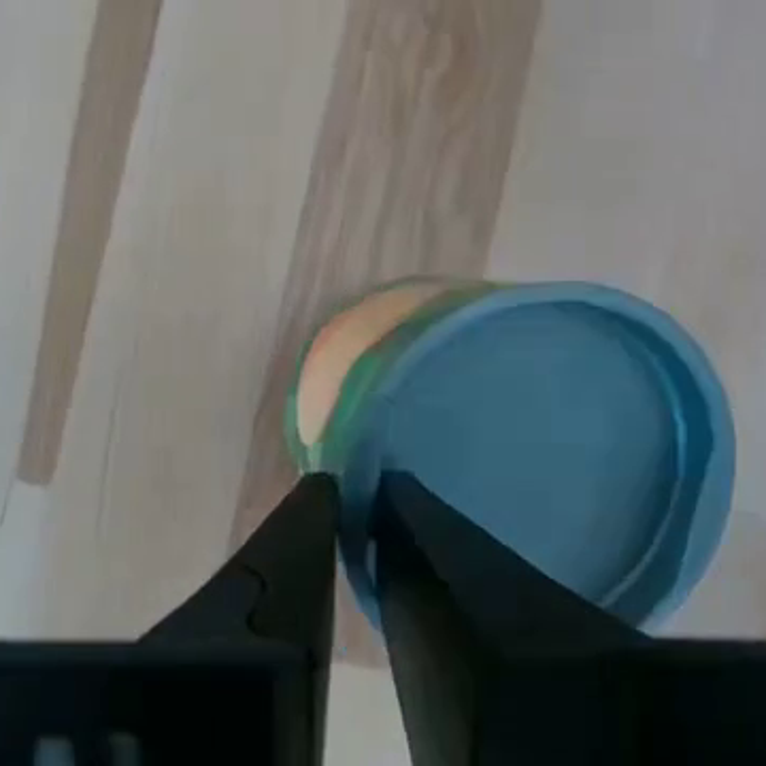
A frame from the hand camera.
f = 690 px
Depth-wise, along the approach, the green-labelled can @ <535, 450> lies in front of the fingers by 0.8 centimeters.
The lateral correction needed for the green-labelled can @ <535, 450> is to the right.
